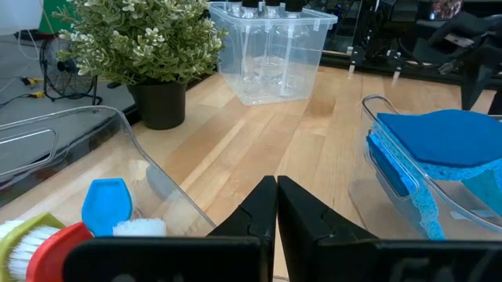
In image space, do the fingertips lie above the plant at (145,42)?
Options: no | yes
no

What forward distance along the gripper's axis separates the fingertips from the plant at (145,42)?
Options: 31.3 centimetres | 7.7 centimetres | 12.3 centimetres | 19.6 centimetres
19.6 centimetres

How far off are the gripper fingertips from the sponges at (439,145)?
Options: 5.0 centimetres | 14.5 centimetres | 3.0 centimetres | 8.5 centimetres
14.5 centimetres

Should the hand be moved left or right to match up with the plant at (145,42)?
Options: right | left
left

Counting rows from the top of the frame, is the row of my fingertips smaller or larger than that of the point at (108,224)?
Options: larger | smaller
smaller

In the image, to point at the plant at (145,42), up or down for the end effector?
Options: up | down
up

